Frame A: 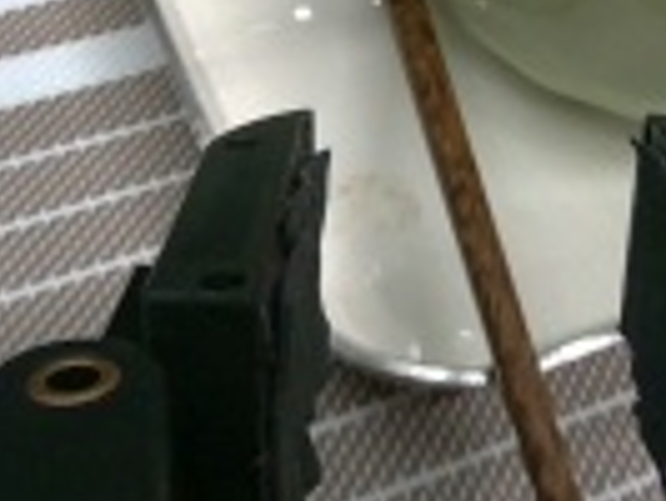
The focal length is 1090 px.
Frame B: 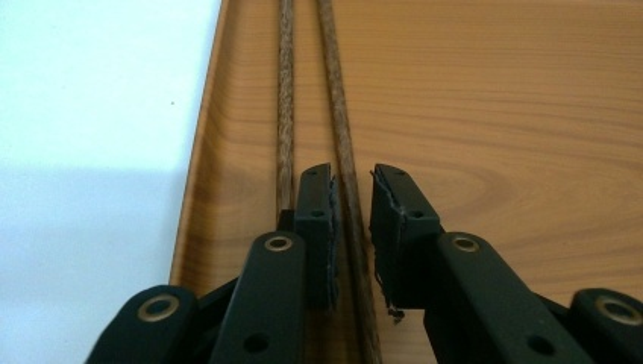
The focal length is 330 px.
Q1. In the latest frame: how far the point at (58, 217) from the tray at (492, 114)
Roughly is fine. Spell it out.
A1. One hundred seventy-one millimetres.

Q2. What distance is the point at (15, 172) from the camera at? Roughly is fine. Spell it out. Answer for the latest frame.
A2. One hundred seventeen millimetres.

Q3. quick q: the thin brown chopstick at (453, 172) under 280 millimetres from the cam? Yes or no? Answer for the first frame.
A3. Yes.

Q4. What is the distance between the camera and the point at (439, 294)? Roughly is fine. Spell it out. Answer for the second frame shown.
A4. Sixty-seven millimetres.

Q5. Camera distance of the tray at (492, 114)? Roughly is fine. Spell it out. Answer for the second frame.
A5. One hundred forty millimetres.

